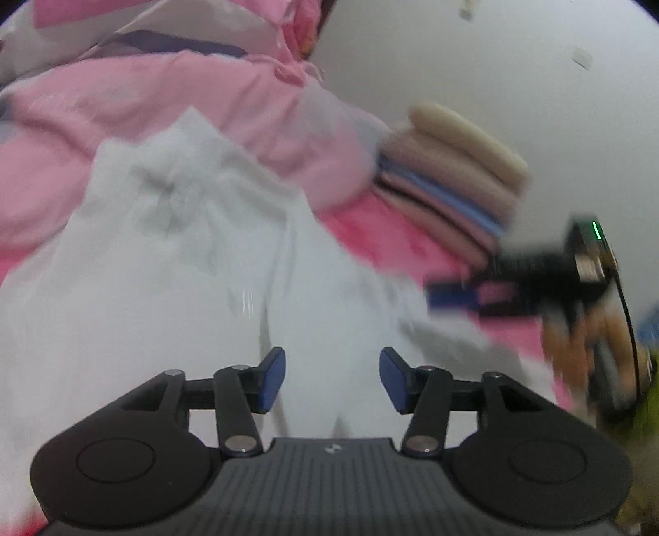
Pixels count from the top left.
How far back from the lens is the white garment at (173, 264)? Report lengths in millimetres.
Roughly 261 millimeters.
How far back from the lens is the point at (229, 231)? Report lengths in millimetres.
Roughly 312 millimeters.
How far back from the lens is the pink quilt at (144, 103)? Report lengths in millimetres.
Roughly 277 millimeters.
